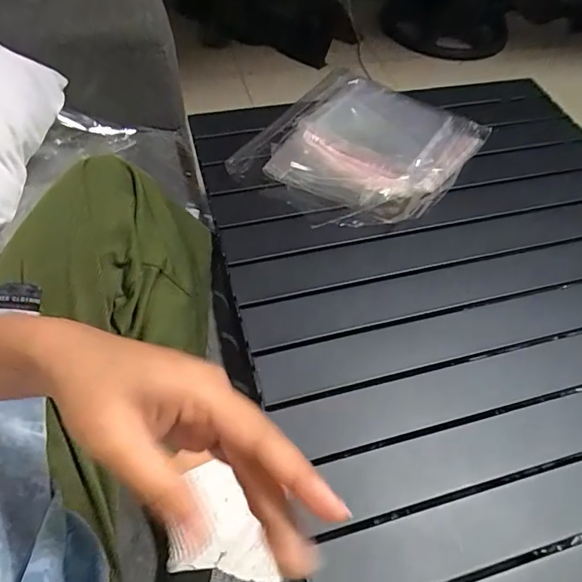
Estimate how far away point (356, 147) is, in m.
0.626
